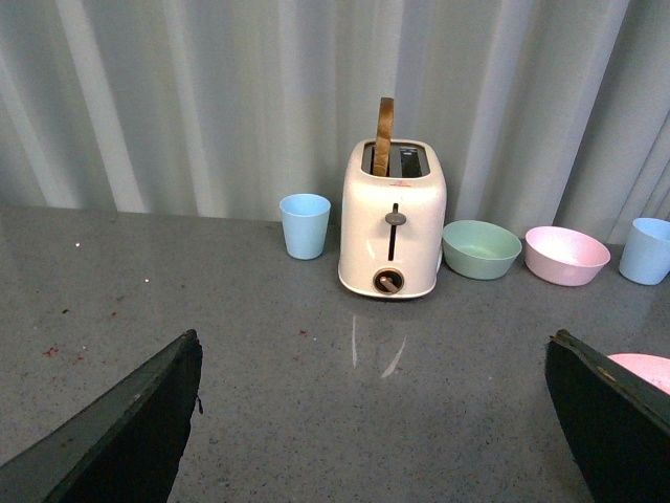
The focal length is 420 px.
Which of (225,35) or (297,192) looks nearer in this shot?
(225,35)

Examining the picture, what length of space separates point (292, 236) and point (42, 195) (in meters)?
0.539

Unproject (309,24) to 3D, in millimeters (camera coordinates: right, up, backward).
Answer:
(-36, 334, -596)

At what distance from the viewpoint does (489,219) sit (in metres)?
0.753

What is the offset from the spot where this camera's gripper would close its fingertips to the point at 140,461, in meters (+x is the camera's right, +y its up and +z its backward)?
(-0.043, -0.015, 0.028)

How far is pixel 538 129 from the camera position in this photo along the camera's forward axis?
2.074ft

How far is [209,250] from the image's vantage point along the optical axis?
68.1 cm

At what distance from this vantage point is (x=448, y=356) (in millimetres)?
489

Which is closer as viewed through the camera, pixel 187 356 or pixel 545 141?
pixel 187 356

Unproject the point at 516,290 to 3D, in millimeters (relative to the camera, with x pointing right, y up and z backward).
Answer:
(266, -49, -609)

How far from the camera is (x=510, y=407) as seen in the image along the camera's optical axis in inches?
16.90

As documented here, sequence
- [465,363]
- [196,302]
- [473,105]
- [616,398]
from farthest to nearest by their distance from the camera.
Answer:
1. [473,105]
2. [196,302]
3. [465,363]
4. [616,398]

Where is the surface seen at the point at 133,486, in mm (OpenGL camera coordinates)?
(-35, -40, -71)

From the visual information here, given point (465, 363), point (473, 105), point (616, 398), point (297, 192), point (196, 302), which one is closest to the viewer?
point (616, 398)

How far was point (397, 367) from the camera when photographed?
0.473 m

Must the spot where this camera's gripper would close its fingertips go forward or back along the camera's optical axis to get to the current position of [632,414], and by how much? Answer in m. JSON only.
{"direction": "back", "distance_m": 0.027}

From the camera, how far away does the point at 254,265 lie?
647mm

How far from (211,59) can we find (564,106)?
527 millimetres

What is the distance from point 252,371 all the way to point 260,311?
10.6cm

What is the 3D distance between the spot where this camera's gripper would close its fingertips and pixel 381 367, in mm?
387

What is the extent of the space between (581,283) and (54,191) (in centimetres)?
92.6

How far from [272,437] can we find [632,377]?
0.361 m

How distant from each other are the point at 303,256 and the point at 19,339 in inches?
14.91

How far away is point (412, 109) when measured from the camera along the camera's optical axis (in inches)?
26.19

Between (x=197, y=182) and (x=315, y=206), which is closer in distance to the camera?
(x=315, y=206)

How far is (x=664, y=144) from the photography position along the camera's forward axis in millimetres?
615

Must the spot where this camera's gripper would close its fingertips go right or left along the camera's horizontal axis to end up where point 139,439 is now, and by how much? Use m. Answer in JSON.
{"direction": "left", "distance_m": 0.043}
